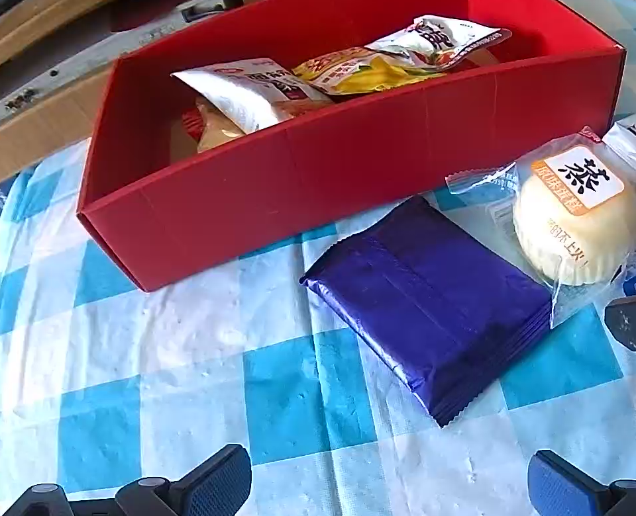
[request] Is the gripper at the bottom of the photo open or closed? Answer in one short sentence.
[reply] The gripper is open.
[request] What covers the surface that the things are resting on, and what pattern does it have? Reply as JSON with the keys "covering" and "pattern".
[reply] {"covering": "tablecloth", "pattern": "checked"}
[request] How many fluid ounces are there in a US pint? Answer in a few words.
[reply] 16 fluid ounces
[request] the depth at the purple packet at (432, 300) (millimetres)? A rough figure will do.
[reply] 211
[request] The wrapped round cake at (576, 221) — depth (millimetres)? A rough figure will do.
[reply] 182
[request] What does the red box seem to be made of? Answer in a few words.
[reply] Cardboard or stiff paper
